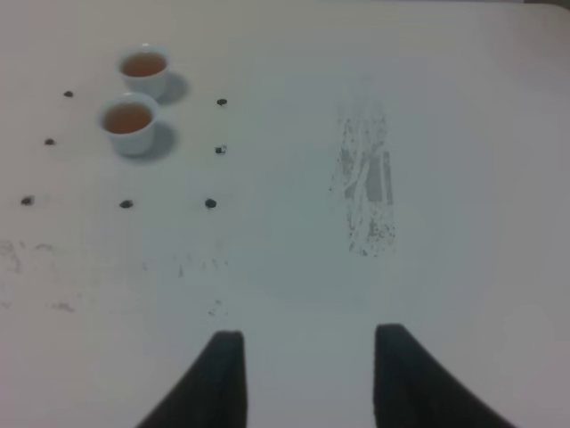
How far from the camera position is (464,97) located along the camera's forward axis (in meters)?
0.568

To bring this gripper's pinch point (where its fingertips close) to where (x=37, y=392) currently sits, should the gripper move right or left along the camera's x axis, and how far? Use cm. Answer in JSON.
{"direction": "left", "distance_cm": 17.1}

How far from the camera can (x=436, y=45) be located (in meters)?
0.622

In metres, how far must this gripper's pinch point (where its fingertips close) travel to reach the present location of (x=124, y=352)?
0.037

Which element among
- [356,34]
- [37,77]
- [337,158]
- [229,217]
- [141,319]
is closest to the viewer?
[141,319]

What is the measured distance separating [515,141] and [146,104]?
352mm

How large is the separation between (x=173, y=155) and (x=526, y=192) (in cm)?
32.4

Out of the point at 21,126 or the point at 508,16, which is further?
the point at 508,16

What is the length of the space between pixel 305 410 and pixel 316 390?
0.016 metres

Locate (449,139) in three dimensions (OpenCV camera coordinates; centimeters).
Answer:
(15.7, -7.3, 52.9)

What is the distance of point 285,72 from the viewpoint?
1.943 ft

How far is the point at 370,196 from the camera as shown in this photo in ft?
1.586

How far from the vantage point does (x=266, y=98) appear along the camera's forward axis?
566mm

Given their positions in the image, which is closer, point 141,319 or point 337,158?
point 141,319

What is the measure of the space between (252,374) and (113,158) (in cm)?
25.2

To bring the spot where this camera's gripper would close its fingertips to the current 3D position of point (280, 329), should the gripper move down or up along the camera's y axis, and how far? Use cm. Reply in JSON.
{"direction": "down", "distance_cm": 5.5}

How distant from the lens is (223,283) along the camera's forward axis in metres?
0.427

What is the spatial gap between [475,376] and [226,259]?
8.03 inches

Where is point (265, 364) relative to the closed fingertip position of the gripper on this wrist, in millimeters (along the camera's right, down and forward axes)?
(-18, 76, 265)

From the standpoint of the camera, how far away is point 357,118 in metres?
0.547

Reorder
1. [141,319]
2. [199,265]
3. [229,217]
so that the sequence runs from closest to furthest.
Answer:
[141,319], [199,265], [229,217]

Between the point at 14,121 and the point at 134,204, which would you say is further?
the point at 14,121

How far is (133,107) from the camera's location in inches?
19.93

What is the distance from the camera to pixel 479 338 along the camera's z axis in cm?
39.8

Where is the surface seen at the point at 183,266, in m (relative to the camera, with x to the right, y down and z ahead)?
(-0.084, 0.041, 0.437)

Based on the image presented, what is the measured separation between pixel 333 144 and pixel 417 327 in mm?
200

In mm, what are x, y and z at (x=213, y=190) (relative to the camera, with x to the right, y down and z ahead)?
(-67, -22, 487)
